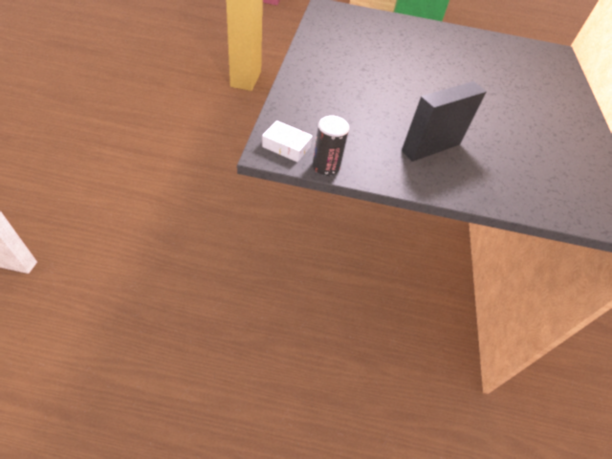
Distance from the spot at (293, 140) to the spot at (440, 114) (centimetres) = 33.5
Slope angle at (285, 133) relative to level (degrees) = 0
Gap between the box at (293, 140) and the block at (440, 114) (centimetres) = 22.8
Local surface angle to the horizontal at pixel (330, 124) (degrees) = 0
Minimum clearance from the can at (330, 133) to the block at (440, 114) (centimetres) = 17.5
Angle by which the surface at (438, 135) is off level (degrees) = 90
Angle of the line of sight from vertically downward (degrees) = 39
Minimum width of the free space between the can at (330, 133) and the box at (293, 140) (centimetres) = 3.0
